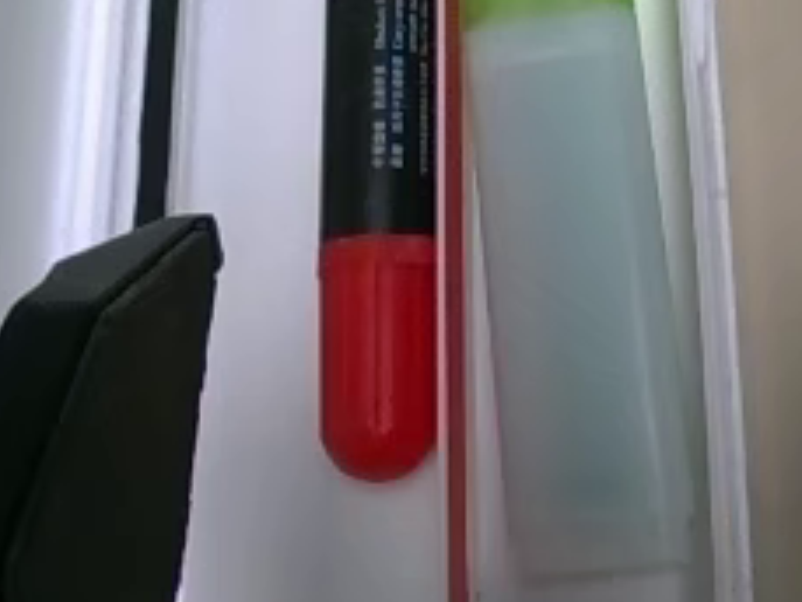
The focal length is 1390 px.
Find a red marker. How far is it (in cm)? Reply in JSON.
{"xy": [383, 96], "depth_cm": 19.9}
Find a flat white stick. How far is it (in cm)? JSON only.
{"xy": [576, 274], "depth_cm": 19.3}
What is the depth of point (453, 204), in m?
0.199
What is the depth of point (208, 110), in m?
0.215
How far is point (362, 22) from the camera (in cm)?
20.3
